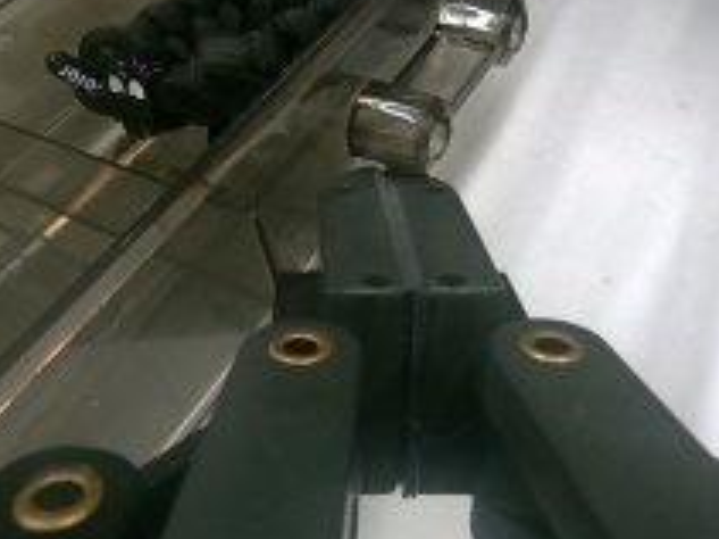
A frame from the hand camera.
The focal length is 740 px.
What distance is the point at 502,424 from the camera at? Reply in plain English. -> The distance from the camera to the point at 502,424 is 72 mm.
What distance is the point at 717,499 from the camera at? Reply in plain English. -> The distance from the camera to the point at 717,499 is 57 mm.
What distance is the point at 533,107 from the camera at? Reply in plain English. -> The distance from the camera to the point at 533,107 is 224 mm.
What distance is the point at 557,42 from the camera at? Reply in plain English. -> The distance from the camera to the point at 557,42 is 243 mm.
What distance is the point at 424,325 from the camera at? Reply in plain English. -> The distance from the camera to the point at 424,325 is 82 mm.
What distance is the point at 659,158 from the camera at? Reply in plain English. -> The distance from the camera to the point at 659,158 is 204 mm.
